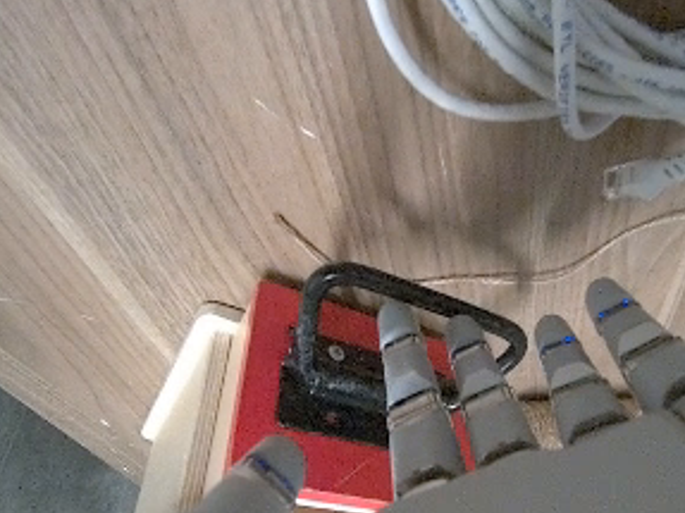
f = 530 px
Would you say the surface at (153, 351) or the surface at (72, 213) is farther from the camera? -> Comparing the surface at (72, 213) and the surface at (153, 351), the more distant object is the surface at (153, 351).
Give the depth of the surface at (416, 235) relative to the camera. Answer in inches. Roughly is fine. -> From the lens, the surface at (416, 235) is about 10 inches away.
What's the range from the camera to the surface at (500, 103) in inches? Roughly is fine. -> In camera coordinates, the surface at (500, 103) has a depth of 7 inches.
